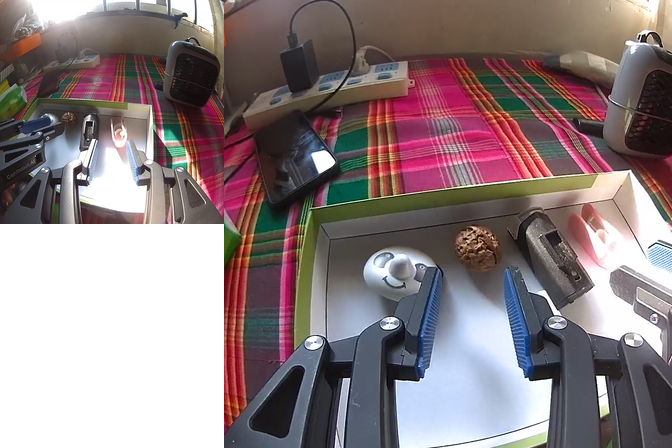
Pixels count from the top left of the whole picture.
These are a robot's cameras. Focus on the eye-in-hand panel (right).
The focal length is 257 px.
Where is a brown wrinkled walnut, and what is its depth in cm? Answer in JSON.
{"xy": [477, 247], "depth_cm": 14.5}
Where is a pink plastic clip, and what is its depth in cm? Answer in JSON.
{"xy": [593, 238], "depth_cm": 16.3}
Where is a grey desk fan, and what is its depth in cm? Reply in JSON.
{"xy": [653, 97], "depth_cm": 19.1}
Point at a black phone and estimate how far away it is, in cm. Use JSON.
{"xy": [296, 157], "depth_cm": 20.6}
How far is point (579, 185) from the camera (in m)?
0.18
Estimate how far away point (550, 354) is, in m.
0.07
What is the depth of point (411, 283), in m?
0.13
